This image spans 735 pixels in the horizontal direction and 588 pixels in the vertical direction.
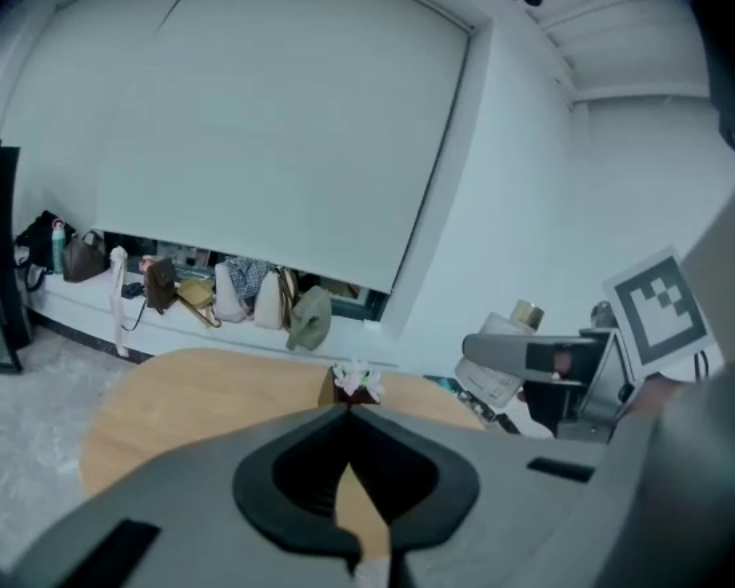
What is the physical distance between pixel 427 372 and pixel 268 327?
0.944 m

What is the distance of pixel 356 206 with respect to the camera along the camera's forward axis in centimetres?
94.0

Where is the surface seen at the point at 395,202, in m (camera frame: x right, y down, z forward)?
(0.148, -0.474, 0.998)

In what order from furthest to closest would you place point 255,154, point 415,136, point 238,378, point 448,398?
point 415,136, point 255,154, point 448,398, point 238,378

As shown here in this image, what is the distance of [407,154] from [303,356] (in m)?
1.129

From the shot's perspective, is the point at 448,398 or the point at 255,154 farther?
the point at 255,154

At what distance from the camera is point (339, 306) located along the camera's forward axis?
124.7cm

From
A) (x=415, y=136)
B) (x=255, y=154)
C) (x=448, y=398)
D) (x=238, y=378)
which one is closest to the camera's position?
(x=238, y=378)

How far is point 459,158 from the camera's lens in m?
0.877

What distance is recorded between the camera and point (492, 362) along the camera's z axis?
0.149 metres

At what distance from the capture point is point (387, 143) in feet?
2.903

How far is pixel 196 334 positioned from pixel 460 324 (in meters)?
1.342

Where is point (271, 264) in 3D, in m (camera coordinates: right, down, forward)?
(-0.441, -0.141, 0.868)

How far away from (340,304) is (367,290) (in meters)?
0.253

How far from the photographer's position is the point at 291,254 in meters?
0.908

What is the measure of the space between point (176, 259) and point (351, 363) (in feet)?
4.851

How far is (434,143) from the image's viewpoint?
959mm

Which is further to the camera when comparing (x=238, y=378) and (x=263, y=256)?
(x=263, y=256)

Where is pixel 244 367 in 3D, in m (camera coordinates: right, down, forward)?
(-0.323, 0.193, 0.456)

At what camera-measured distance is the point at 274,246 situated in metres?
0.870

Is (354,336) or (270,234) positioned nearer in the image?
(270,234)

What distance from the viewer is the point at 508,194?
967mm

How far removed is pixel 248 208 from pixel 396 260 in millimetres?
783
